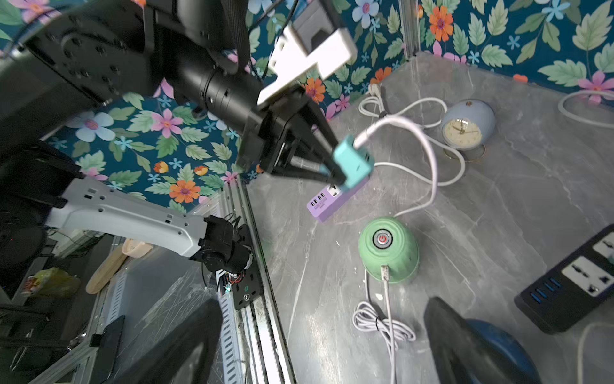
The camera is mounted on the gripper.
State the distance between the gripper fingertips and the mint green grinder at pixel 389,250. The straight-line distance between the gripper tips and the mint green grinder at pixel 389,250 is 23.4 centimetres.
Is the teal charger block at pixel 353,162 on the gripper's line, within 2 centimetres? No
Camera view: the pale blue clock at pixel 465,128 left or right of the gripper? From the hand's current position, the pale blue clock at pixel 465,128 is to the right.
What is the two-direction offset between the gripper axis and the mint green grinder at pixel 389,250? In the gripper's frame, pointing the fingers straight at the mint green grinder at pixel 389,250 calls for a shift of 10.0 centimetres to the right and 12.2 centimetres down.
